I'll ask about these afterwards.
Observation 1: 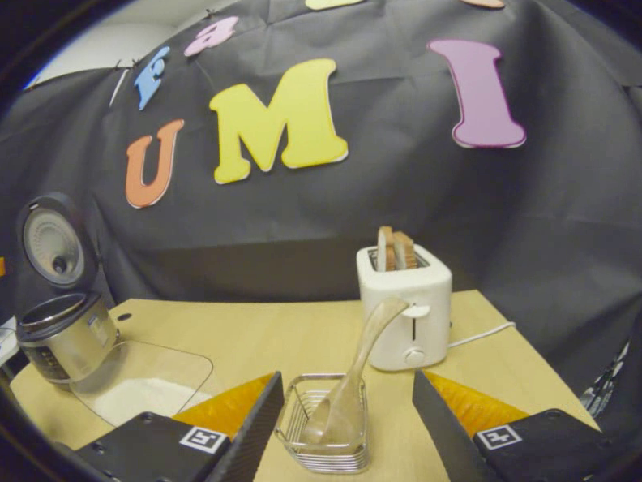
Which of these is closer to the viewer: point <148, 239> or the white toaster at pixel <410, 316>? The white toaster at pixel <410, 316>.
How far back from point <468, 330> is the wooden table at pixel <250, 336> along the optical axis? 4.1 in.
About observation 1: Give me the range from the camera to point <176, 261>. 28.6 in.
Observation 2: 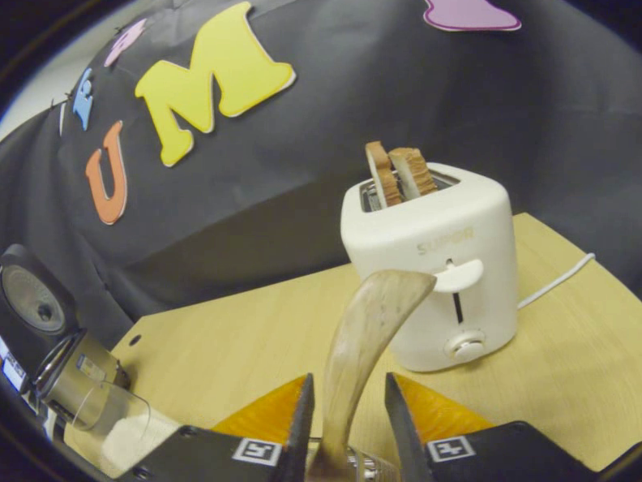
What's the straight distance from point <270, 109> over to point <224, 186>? 6.9 in.
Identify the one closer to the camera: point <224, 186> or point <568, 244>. Point <568, 244>.
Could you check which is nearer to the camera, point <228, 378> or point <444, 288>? Point <444, 288>.
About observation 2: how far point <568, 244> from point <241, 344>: 20.0 in.
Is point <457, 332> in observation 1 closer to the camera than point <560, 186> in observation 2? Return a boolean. False
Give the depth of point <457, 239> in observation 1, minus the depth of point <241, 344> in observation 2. 5.2 in.
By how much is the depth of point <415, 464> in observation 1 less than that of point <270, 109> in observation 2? 8.0 in.
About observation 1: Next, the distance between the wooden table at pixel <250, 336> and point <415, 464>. 16.1 in.
